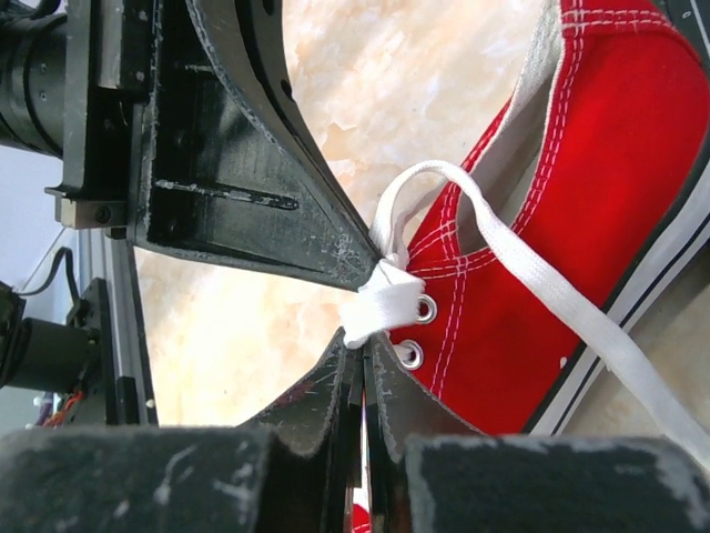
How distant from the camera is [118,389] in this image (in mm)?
429

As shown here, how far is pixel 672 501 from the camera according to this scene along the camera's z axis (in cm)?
3.0

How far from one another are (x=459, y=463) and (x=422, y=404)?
0.181 ft

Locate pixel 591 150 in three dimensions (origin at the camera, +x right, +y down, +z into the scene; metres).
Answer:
(0.069, -0.034, 0.136)

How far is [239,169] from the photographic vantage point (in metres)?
0.165

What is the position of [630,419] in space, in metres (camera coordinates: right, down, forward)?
(0.097, 0.054, 0.163)

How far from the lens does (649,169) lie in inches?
5.18

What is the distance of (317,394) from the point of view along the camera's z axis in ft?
0.297

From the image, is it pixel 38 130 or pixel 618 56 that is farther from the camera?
pixel 38 130

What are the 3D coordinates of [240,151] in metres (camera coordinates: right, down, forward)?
(-0.038, -0.039, 0.164)

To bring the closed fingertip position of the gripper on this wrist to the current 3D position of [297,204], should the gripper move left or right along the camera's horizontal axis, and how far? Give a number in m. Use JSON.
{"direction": "left", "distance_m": 0.021}

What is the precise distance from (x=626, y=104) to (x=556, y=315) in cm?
6.4

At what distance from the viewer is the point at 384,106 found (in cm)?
31.4

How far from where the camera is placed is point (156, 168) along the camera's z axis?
0.161 meters

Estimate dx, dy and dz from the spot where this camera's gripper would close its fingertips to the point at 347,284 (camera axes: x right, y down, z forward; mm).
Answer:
(-5, -16, 7)

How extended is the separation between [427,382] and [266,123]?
0.324 feet

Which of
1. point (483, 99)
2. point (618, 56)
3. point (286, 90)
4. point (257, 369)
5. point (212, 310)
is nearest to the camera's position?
point (618, 56)

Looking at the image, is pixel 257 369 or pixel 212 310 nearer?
pixel 257 369

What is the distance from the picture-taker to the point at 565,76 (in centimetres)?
13.5

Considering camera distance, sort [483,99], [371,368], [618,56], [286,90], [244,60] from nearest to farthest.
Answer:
[371,368], [618,56], [244,60], [286,90], [483,99]

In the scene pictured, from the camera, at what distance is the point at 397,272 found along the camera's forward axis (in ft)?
0.482

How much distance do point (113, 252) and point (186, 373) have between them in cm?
24.8

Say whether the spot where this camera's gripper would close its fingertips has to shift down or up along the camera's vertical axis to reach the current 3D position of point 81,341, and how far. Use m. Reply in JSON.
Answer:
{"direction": "down", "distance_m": 0.049}

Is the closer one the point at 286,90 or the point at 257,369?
the point at 286,90

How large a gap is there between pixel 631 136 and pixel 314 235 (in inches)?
3.89

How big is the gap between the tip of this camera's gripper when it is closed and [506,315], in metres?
0.046
